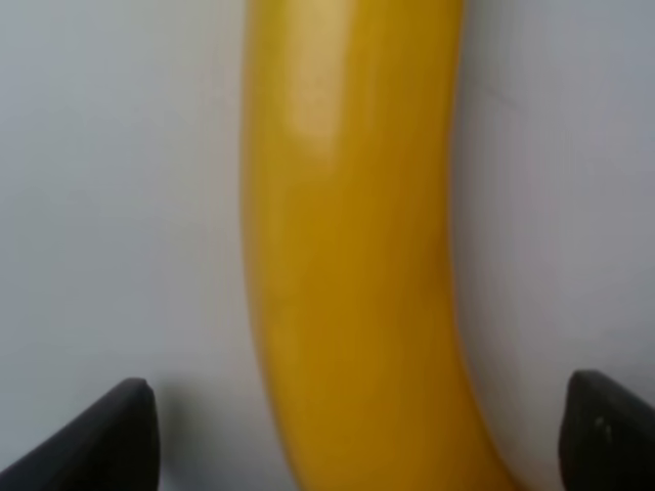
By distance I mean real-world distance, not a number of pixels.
How far is it from the point at (231, 90) over to the point at (307, 37)?
Answer:
roughly 3.6 centimetres
I'm trying to tell which is farther from the camera, the point at (377, 302) or the point at (231, 90).
Answer:
The point at (231, 90) is deeper.
I'd like the distance from the camera to the point at (290, 98).
Answer:
Estimated at 10.3 centimetres.
Does the point at (593, 176) fall at a range of less than 7.9 centimetres from the camera? (yes/no)
Answer:
no
depth of the point at (13, 346)
Answer:
About 13.5 centimetres.
Is the point at (307, 37) at less than 15 centimetres from the camera? (yes/no)
Answer:
yes
dist the point at (593, 176) to the point at (224, 128)?
Answer:
8.5 centimetres or so.
What's the distance from my viewpoint to the point at (224, 128)?
Answer:
13.4 centimetres.
